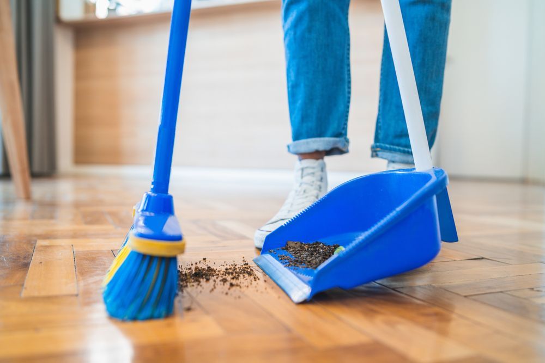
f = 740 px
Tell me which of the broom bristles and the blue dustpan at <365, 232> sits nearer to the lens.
The broom bristles.
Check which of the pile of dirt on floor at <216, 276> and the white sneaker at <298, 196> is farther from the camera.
The white sneaker.
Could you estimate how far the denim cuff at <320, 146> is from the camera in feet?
5.6 feet.
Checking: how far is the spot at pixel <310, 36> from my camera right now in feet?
5.6 feet.
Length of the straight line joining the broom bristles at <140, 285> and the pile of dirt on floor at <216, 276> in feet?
0.8 feet.
